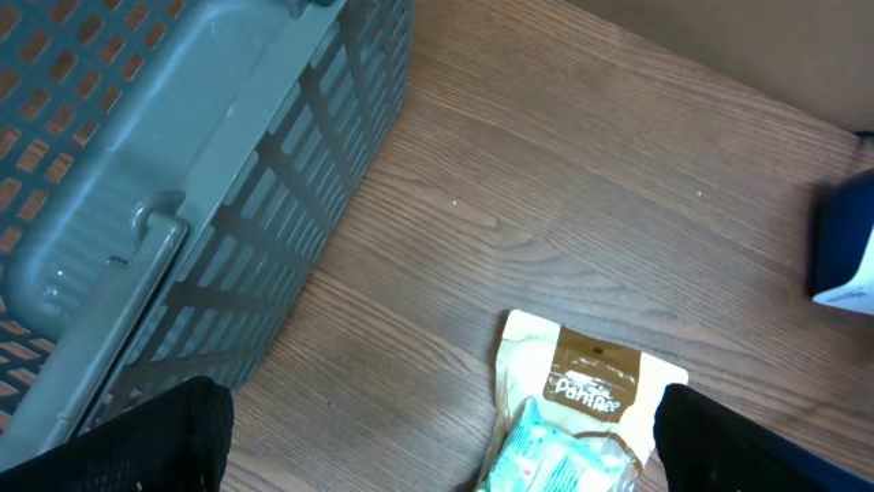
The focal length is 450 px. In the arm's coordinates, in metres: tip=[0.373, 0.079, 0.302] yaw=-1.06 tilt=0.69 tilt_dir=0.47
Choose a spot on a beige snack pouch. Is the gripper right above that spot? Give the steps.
Beige snack pouch: pixel (587, 383)
Spot straight below the gripper: (425, 364)
Offset right in the image ~ 0.130 m
Offset up in the image ~ -0.013 m
Image right, in the arm's axes = (cos(yaw), sin(yaw)) = (cos(-1.06), sin(-1.06)) = (0.489, -0.872)
Image up, in the arm's axes = (-sin(yaw), cos(yaw)) = (0.872, 0.489)
Move = offset right * image right + offset up * image up = 0.130 * (0.489, -0.872) + (-0.013) * (0.872, 0.489) = (0.052, -0.120) m
New position = tip + move = (0.373, 0.079) + (0.052, -0.120) = (0.425, -0.041) m
Length of the move = sqrt(0.052**2 + (-0.120)**2) = 0.131 m
Lined up (within 0.02 m)? 0.131 >= 0.02, so no
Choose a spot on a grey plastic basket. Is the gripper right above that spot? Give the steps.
Grey plastic basket: pixel (198, 114)
Spot straight below the gripper: (425, 364)
Offset right in the image ~ -0.224 m
Offset up in the image ~ 0.232 m
Image right, in the arm's axes = (cos(yaw), sin(yaw)) = (cos(-1.06), sin(-1.06)) = (0.489, -0.872)
Image up, in the arm's axes = (-sin(yaw), cos(yaw)) = (0.872, 0.489)
Move = offset right * image right + offset up * image up = -0.224 * (0.489, -0.872) + 0.232 * (0.872, 0.489) = (0.093, 0.309) m
New position = tip + move = (0.373, 0.079) + (0.093, 0.309) = (0.466, 0.388) m
Length of the move = sqrt(0.093**2 + 0.309**2) = 0.323 m
Lined up (within 0.02 m)? 0.323 >= 0.02, so no
